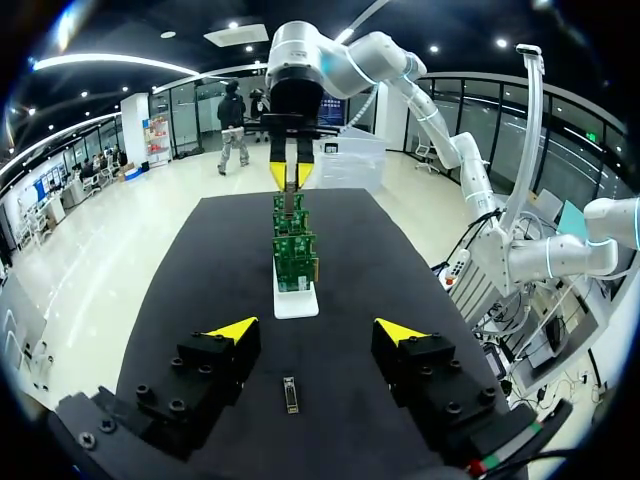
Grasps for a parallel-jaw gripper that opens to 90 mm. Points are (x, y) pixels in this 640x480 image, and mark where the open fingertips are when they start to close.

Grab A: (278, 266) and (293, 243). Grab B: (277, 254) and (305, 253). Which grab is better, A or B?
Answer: A

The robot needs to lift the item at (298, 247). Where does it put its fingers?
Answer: [[269, 257], [319, 249]]

